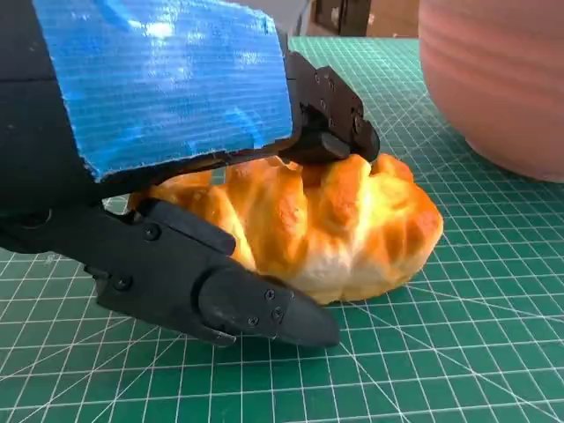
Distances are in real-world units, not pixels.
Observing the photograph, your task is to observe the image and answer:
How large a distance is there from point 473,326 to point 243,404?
3.57 inches

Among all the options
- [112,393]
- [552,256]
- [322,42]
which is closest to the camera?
[112,393]

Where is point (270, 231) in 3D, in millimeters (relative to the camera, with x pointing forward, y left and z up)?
(117, 4, -6)

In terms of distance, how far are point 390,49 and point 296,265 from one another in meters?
0.35

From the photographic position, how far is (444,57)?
0.18 metres

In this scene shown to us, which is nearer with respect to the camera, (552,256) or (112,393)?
(112,393)

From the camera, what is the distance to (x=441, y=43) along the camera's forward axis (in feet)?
0.58

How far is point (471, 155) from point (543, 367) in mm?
142

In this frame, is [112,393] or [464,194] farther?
[464,194]

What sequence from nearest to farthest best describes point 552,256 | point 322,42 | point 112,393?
point 112,393, point 552,256, point 322,42

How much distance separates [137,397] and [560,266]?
183mm

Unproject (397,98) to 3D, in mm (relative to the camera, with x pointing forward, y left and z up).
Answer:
(284, -97, 95)

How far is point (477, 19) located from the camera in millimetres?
154

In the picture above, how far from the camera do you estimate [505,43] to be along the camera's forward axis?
14.9 cm

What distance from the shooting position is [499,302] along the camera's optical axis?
0.459 feet

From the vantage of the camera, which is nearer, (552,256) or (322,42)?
(552,256)

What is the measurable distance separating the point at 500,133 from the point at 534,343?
4.25 inches

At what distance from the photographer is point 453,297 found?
142 millimetres

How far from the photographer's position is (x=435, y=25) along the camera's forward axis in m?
0.18

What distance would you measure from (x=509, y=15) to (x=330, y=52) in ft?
0.82

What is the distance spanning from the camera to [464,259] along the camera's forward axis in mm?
157

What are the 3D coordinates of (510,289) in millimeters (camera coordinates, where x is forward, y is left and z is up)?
(145, -97, -32)

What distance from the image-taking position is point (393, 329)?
13.1cm
